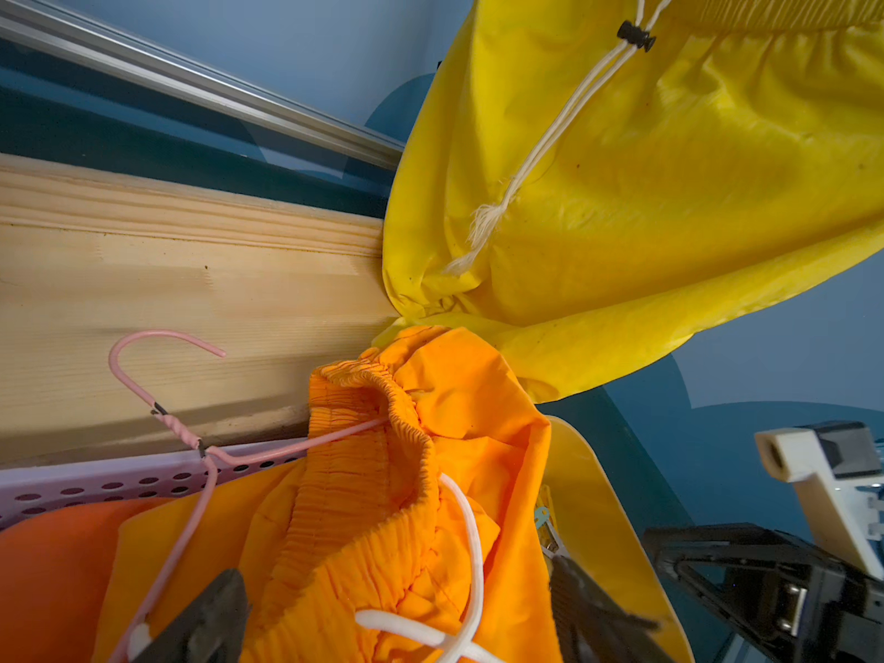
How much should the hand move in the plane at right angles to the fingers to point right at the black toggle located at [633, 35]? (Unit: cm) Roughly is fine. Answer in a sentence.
Aligning the claw with the black toggle located at [633, 35] in the gripper frame takes 15 cm to the right and 16 cm up.
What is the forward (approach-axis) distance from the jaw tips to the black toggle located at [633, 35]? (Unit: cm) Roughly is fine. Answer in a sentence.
The remaining forward travel before the fingers are even with the black toggle located at [633, 35] is 24 cm.
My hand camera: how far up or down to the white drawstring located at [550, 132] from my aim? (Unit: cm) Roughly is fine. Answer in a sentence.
In the eye-in-hand camera, the up/down gap between the gripper's aim and the white drawstring located at [550, 132] is 11 cm up.
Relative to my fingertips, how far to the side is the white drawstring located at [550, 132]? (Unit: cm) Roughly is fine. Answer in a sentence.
In the left-right direction, the white drawstring located at [550, 132] is displaced from the claw by 12 cm to the right.
